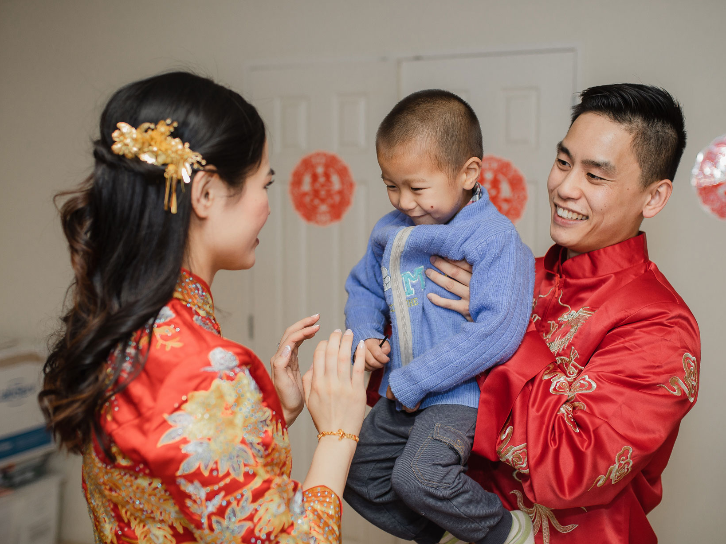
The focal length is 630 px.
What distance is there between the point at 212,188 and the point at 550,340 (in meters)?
0.90

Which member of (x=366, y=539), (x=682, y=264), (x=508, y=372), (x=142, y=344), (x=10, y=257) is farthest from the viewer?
(x=10, y=257)

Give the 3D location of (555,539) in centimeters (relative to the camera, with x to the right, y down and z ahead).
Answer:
(44, 62, 142)

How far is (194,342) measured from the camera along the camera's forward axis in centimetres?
104

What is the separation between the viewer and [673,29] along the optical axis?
8.84 feet

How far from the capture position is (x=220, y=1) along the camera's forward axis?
340 cm

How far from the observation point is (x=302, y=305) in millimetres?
3337

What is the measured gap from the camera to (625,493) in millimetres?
1402

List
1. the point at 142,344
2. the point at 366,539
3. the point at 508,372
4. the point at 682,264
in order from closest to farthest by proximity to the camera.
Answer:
the point at 142,344, the point at 508,372, the point at 682,264, the point at 366,539

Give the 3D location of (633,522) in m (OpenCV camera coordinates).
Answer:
(0.63, 0.58, 1.43)

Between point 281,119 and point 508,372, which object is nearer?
point 508,372

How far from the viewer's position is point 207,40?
344 centimetres

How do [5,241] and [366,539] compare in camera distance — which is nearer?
[366,539]

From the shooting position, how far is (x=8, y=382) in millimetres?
3396

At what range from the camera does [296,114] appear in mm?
3294

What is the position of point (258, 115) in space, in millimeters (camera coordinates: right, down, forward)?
(-194, -292, 1187)

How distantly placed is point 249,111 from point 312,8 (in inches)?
91.3

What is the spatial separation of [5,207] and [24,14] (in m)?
1.13

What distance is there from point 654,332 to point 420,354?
0.53 metres

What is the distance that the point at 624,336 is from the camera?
136 cm

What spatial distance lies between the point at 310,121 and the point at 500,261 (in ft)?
6.76

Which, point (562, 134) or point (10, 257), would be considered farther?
point (10, 257)

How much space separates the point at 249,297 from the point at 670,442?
7.91 feet
